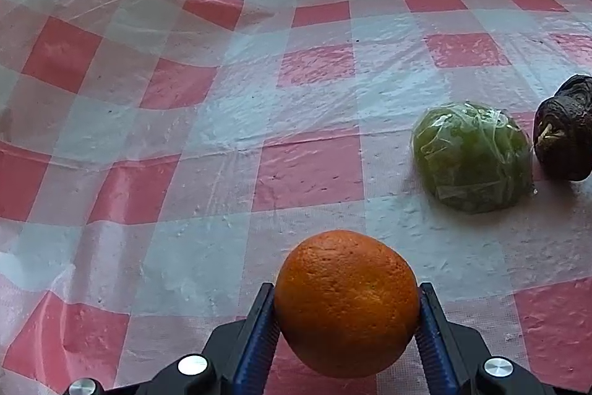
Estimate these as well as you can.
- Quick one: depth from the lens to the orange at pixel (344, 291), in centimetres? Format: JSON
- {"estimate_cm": 9.7}
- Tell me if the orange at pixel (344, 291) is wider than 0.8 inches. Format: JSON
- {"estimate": true}
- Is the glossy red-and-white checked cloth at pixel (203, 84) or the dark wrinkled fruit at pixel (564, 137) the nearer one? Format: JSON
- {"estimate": "dark wrinkled fruit"}
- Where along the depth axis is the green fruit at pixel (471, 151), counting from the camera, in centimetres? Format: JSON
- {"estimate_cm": 15.5}
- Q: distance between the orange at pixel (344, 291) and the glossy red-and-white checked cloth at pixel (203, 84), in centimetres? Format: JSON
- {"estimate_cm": 24.7}
